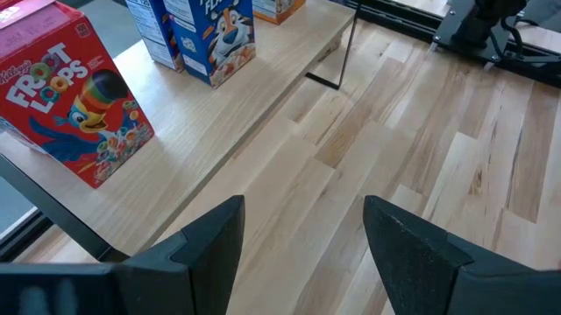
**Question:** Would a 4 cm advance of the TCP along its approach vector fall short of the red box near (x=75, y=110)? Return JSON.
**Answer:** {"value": true}

